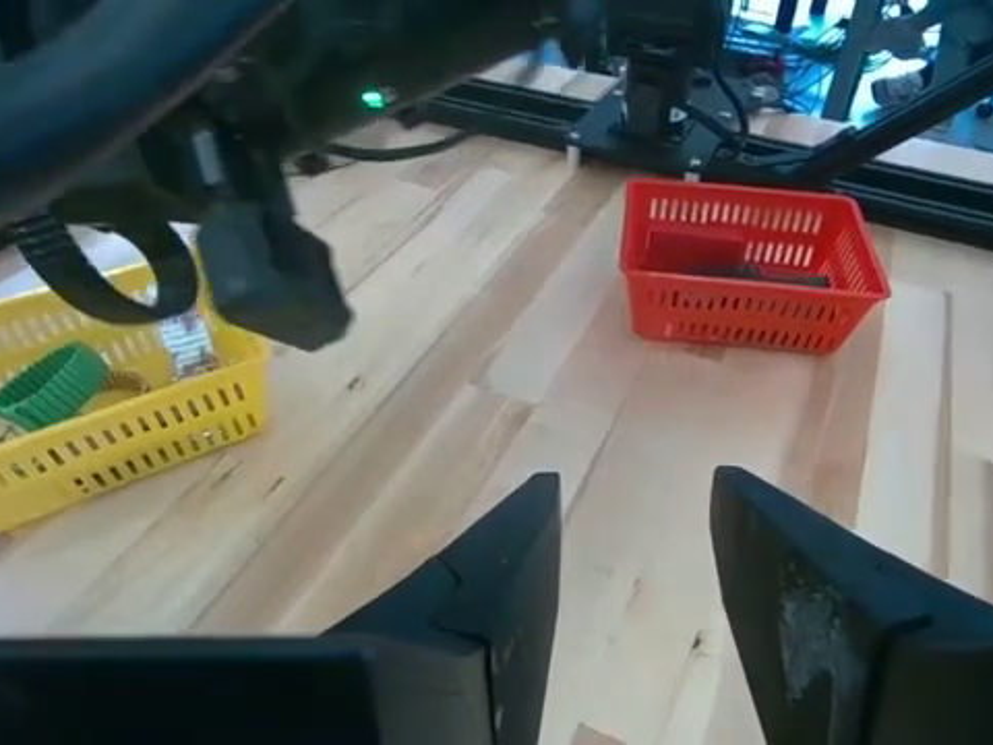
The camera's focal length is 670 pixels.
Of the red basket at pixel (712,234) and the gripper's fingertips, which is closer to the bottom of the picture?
the gripper's fingertips

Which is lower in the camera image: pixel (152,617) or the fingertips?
pixel (152,617)

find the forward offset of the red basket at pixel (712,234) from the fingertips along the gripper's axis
about 14.4 inches

